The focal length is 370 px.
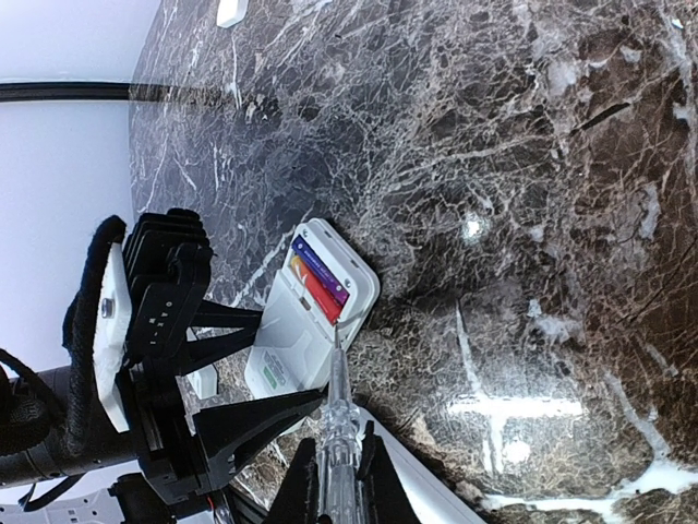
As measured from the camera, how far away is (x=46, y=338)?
0.513 meters

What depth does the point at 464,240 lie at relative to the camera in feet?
0.427

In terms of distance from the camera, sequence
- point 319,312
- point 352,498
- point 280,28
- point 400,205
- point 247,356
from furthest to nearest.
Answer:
point 247,356
point 280,28
point 319,312
point 400,205
point 352,498

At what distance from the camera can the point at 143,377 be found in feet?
0.491

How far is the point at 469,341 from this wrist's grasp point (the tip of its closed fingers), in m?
0.066

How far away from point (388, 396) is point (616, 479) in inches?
4.21

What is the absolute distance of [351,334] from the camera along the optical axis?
0.174 meters

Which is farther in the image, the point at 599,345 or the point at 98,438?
the point at 98,438

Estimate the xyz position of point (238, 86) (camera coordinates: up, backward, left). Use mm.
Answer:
(132, -252, 75)

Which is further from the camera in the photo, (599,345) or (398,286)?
(398,286)

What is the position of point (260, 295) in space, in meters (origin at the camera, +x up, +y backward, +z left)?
(-0.022, -0.252, 0.054)

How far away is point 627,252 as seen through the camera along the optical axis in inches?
3.38

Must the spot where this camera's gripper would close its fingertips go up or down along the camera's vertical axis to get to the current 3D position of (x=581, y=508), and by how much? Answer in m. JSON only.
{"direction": "down", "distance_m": 0.037}

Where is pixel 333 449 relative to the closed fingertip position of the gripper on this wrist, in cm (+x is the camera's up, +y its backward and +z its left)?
(0.8, 1.3, 0.2)

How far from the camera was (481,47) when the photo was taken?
112mm

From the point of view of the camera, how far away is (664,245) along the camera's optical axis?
7.7cm

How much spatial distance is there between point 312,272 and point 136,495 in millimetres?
419

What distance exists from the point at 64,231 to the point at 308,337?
634 millimetres

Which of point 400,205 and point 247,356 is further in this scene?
point 247,356

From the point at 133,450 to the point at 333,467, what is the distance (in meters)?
0.127

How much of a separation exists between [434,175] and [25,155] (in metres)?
0.795

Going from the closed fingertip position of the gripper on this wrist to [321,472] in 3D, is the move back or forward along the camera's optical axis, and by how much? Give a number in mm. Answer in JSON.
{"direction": "back", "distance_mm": 20}

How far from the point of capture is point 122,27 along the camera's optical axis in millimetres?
511

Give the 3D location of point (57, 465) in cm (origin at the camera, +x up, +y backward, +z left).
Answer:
(-9.5, -12.3, 13.2)

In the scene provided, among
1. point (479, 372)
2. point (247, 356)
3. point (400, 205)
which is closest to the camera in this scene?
point (479, 372)

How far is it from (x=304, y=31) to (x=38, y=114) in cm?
74.4

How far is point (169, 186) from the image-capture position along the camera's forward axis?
0.404 m
